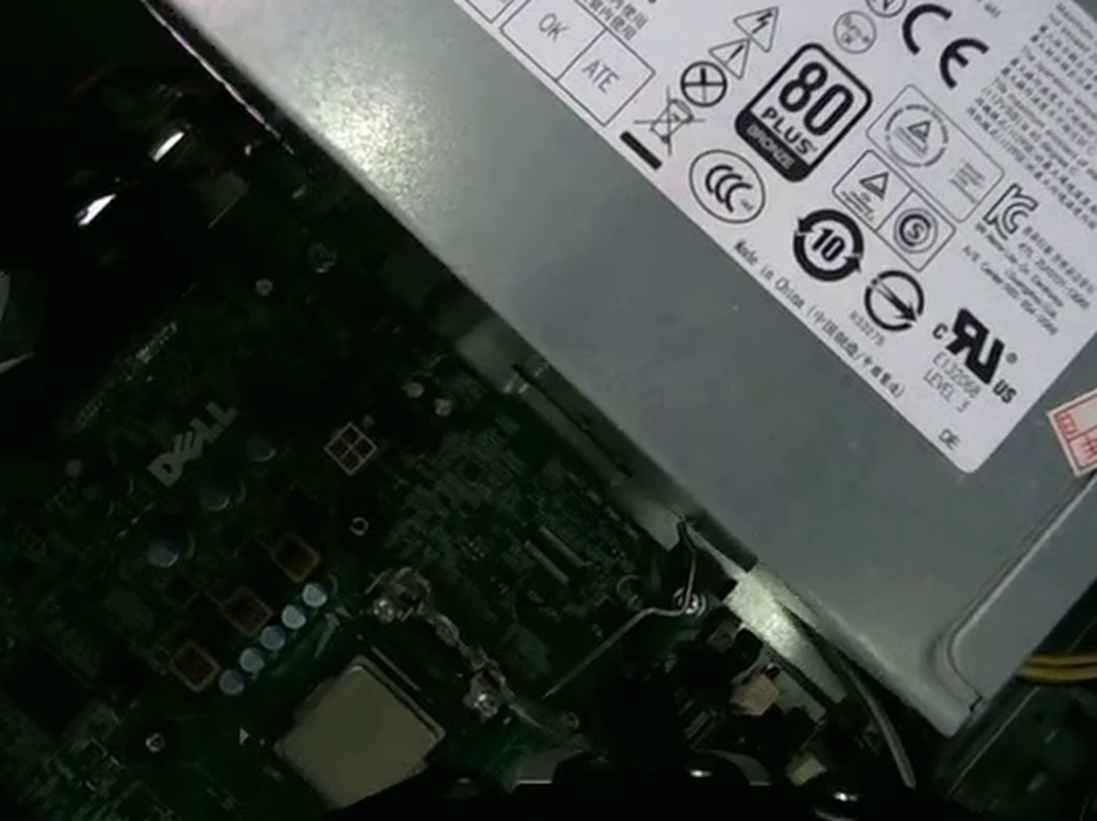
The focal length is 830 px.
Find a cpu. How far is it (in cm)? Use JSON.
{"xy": [357, 726], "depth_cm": 20.7}
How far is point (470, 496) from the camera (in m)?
0.22
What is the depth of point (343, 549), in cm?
21.4
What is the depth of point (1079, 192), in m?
0.08
